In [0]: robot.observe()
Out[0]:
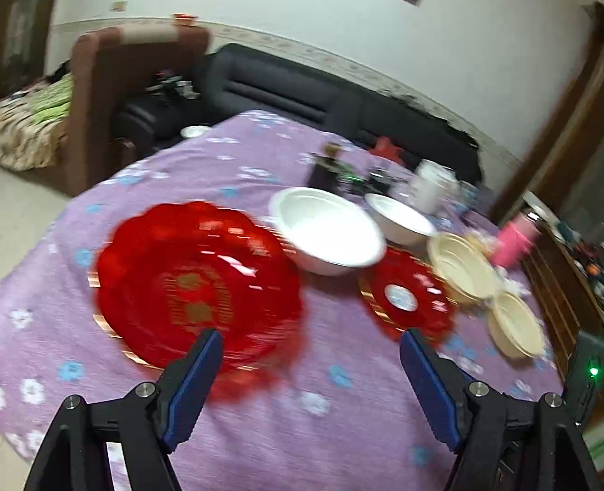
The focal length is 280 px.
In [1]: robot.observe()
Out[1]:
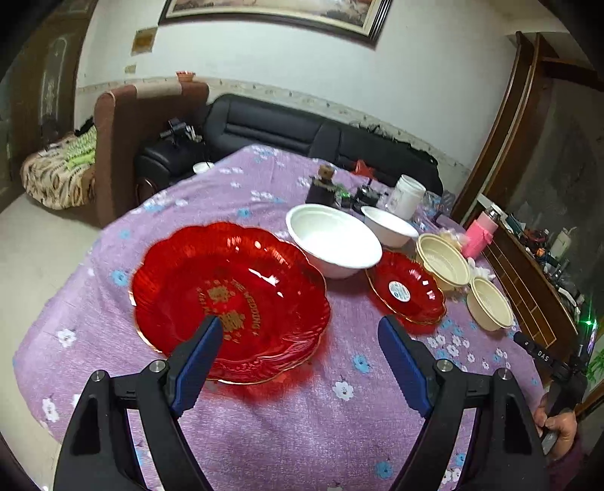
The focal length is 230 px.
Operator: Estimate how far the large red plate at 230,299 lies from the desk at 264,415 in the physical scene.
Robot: approx 13.6 cm
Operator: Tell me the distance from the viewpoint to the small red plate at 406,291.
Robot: It's 37.0 cm away.
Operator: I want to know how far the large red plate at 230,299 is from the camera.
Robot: Looks like 25.5 cm.
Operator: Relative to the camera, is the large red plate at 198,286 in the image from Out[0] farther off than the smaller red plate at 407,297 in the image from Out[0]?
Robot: no
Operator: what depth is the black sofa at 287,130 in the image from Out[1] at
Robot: 140.3 cm, roughly.
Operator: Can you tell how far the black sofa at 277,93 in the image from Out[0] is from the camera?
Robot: It's about 142.5 cm away.
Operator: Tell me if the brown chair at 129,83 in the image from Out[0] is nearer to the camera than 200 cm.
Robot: yes
